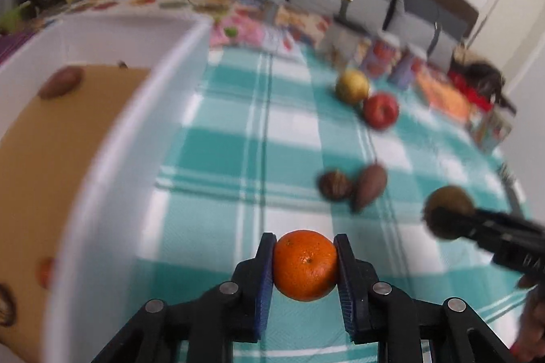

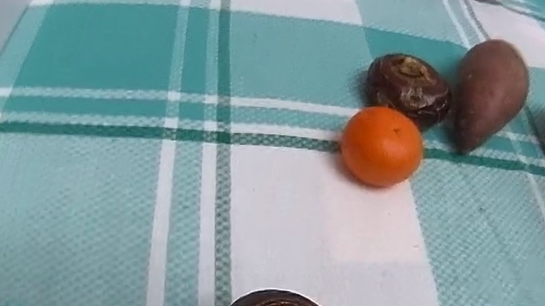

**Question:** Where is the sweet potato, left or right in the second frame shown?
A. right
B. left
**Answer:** A

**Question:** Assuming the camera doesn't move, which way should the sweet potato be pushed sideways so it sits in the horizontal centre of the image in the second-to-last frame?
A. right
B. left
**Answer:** B

